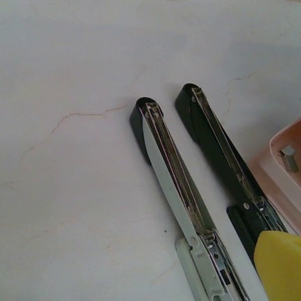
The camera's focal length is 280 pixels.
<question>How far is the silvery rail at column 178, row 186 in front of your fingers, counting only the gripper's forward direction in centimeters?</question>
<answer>approximately 13 centimeters</answer>
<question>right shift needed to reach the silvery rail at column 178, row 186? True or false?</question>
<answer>true</answer>
